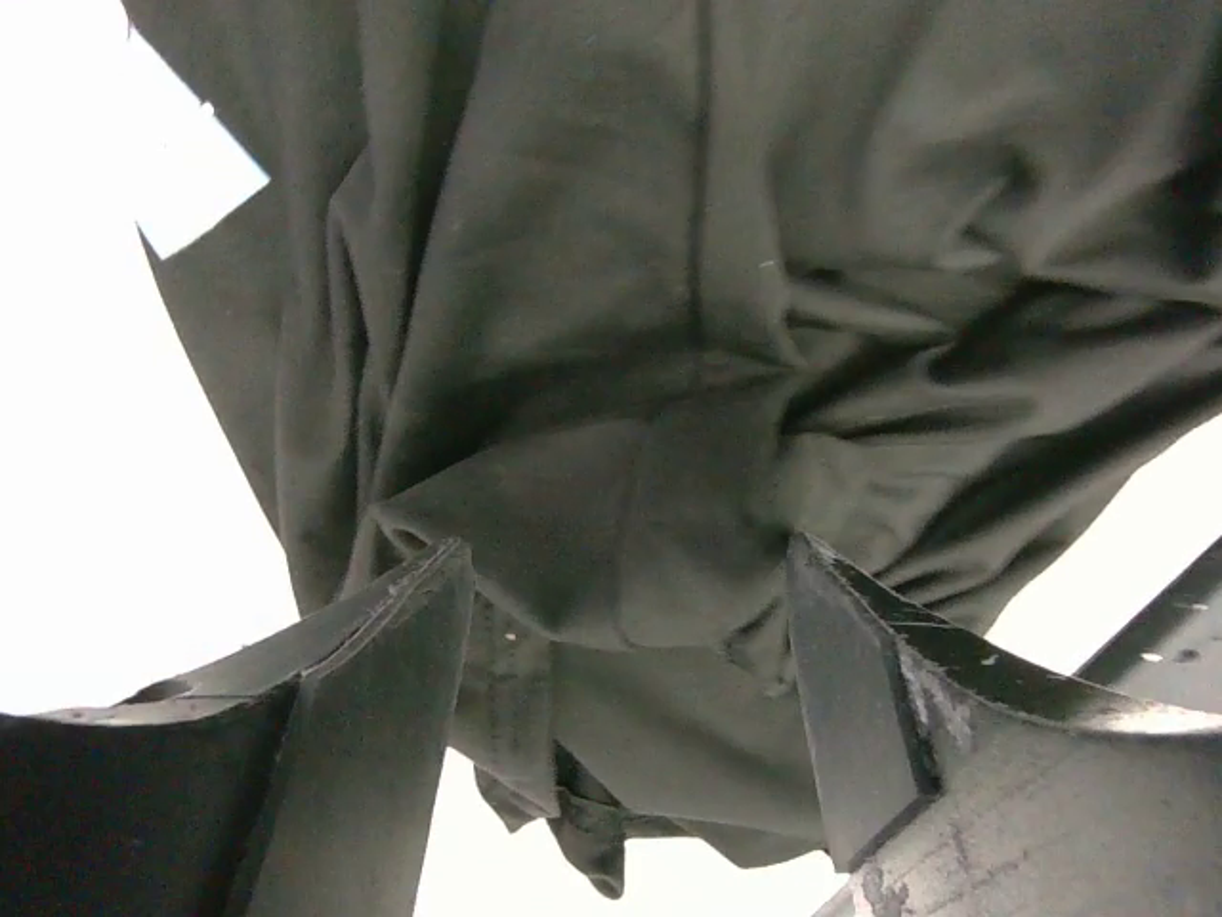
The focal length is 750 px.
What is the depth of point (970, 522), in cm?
20.3
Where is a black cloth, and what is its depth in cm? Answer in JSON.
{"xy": [617, 295], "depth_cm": 17.4}
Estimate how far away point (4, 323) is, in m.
0.186
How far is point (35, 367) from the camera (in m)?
0.192
